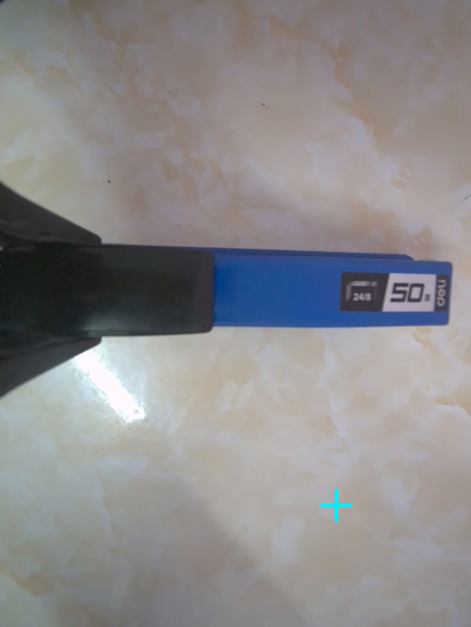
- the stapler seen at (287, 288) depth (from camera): 8.3 centimetres
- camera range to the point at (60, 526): 14.9 centimetres
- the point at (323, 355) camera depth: 13.1 centimetres
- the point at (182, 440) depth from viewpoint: 14.0 centimetres
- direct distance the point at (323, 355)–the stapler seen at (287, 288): 6.1 centimetres
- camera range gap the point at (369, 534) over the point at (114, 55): 3.5 centimetres
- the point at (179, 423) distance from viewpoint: 13.8 centimetres
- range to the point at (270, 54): 10.9 centimetres
